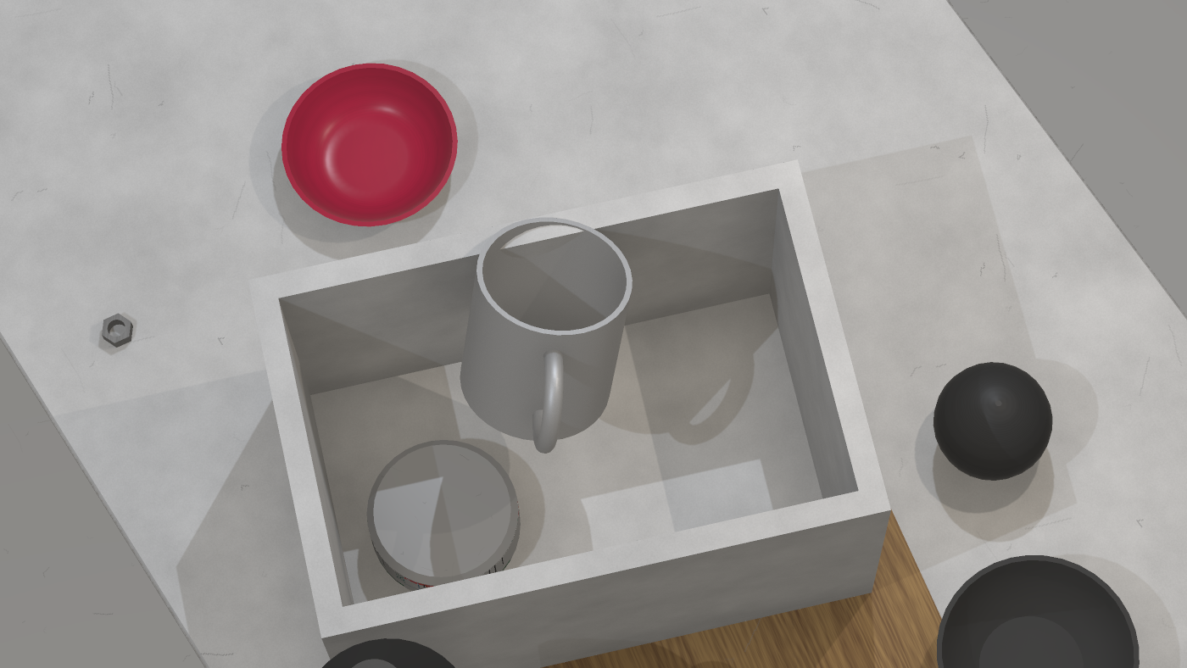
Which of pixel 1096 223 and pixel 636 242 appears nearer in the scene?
pixel 636 242

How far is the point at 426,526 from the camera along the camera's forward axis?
184.2 centimetres

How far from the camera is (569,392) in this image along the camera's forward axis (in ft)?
5.72

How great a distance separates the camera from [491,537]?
72.39 inches

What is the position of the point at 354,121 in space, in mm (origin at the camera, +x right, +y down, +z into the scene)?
(-142, -126, 1959)

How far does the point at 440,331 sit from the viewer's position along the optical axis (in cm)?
185.4

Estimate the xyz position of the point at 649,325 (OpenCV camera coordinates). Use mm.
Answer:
(32, -5, 1914)

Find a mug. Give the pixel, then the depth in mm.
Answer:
(539, 363), 1722 mm

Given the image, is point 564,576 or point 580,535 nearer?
point 564,576

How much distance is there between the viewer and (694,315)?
1916 mm

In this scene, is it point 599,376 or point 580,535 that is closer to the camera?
point 599,376

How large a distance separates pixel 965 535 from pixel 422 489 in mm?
309

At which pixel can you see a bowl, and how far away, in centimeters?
(369, 144), 195.4 centimeters

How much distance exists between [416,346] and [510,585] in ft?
0.72

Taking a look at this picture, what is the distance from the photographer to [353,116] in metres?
1.96

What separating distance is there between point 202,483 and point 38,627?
37.01 inches

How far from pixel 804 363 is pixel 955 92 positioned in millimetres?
234

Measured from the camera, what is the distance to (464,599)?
169.2cm

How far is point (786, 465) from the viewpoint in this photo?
1885 mm
